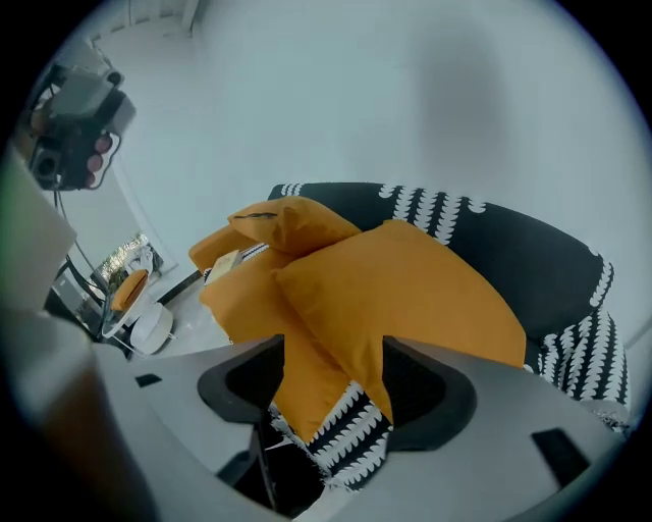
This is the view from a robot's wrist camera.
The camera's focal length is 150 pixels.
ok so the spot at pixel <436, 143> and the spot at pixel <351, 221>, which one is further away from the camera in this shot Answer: spot at pixel <351, 221>
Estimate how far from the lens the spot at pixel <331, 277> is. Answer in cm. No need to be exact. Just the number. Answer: 25
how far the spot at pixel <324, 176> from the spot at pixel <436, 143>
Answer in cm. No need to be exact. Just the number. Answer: 46
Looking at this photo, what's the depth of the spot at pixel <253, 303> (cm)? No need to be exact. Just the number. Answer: 33
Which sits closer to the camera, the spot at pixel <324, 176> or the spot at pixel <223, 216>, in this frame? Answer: spot at pixel <324, 176>
